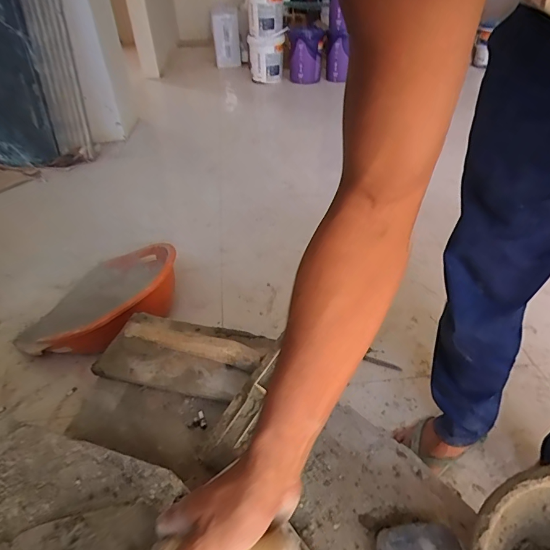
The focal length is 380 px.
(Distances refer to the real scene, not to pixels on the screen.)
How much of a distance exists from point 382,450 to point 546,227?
1.398ft

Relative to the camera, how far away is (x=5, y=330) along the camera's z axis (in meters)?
1.043

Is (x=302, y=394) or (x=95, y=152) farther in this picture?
(x=95, y=152)

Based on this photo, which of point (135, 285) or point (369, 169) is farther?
point (135, 285)

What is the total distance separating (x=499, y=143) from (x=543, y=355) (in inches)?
31.31

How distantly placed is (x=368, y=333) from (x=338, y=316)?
0.038 meters

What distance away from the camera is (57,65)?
72.58 inches

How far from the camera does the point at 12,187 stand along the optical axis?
5.434 ft

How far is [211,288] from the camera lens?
1237mm

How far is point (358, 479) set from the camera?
1.990 feet

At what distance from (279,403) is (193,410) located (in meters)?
0.439

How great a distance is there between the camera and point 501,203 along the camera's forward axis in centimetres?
48.4

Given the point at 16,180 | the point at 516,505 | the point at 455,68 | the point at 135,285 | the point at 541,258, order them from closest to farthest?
the point at 455,68, the point at 516,505, the point at 541,258, the point at 135,285, the point at 16,180

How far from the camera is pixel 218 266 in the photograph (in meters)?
1.350

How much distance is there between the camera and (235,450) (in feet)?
2.054

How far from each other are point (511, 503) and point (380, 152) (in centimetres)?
43.4

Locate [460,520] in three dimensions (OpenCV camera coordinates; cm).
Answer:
(27.8, 36.9, 56.6)

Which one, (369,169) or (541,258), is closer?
(369,169)

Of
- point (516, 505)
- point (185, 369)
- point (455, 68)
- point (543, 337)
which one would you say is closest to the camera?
point (455, 68)

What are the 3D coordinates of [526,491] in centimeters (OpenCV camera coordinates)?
(29.2, 25.1, 43.7)

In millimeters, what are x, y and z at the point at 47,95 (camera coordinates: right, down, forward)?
(-1031, -815, 1708)

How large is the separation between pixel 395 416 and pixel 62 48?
2.197 m

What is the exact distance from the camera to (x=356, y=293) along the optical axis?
0.341 meters
